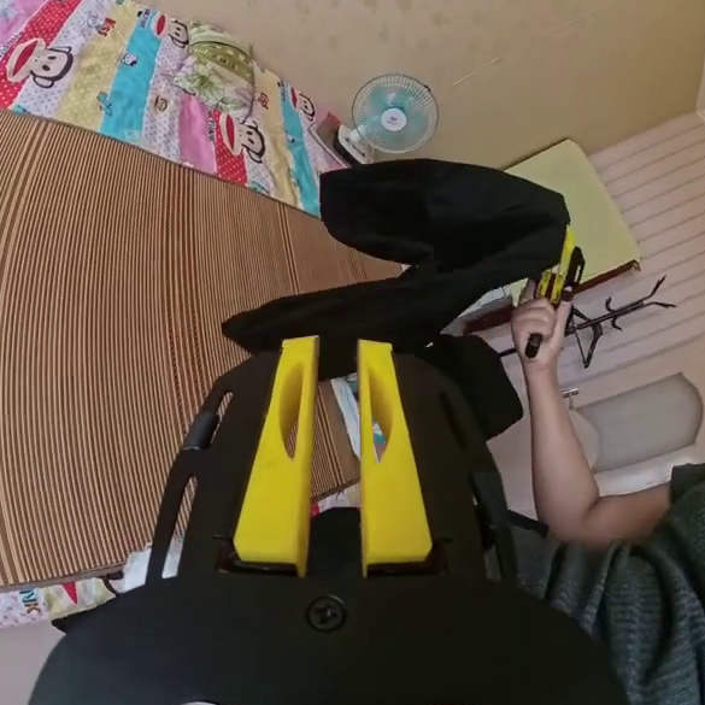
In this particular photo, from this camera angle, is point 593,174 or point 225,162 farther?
point 593,174

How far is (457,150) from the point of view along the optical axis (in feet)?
6.031

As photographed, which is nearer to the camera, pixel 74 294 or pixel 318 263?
pixel 74 294

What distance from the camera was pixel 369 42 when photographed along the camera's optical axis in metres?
1.050

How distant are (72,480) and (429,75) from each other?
6.242 ft

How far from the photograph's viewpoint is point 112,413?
420 millimetres

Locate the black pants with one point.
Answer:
[434,241]

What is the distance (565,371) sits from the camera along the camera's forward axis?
7.098ft

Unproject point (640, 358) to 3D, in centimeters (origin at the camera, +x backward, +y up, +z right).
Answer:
(-191.5, -5.1, 207.4)

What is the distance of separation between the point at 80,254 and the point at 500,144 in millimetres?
2308

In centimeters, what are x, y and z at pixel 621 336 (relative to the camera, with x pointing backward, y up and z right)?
(-197.2, 10.4, 192.3)

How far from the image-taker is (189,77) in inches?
28.42

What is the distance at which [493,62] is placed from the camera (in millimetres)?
1196

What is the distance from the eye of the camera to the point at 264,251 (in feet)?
2.615

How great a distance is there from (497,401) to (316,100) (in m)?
1.481

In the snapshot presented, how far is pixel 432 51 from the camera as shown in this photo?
1122 mm

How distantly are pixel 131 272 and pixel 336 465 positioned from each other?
0.599 metres

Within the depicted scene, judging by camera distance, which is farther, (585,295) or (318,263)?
(585,295)
